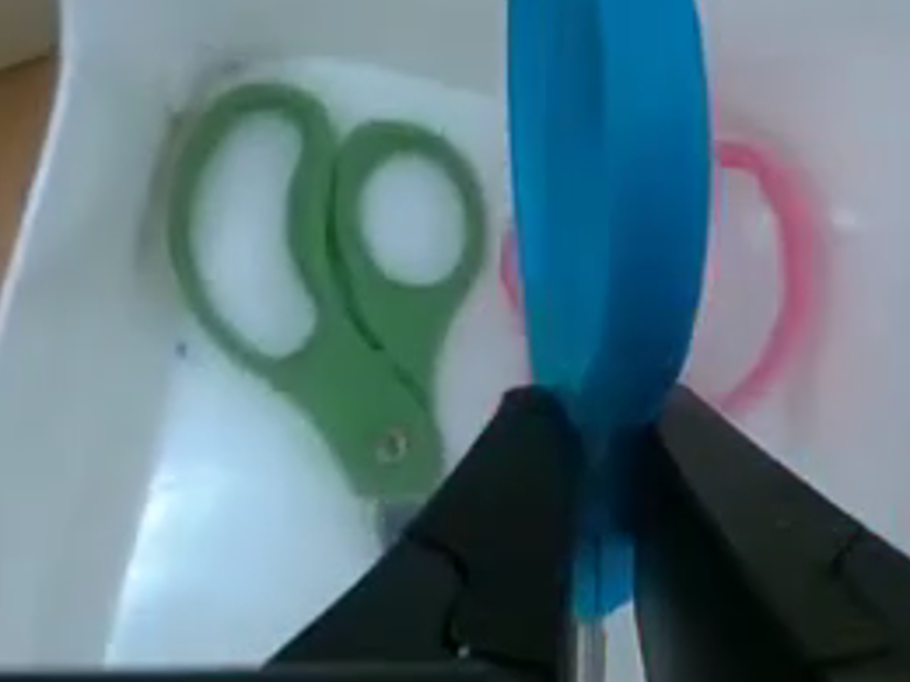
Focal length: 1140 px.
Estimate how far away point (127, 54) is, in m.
0.170
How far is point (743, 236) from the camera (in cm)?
21.7
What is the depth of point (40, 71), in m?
0.212
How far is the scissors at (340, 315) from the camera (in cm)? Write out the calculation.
Actual size: about 4.7 cm
Edges: (181, 284), (442, 335)
Size in the image = sqrt((442 - 181)^2 + (335 - 284)^2) = 266 px
Distance = focal length * actual size / size in the image = 1140 * 4.7 / 266 = 20.1 cm
